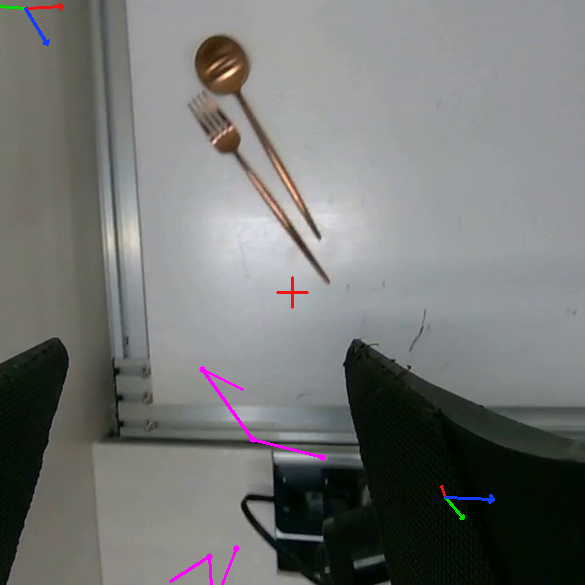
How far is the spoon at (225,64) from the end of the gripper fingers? 377 mm
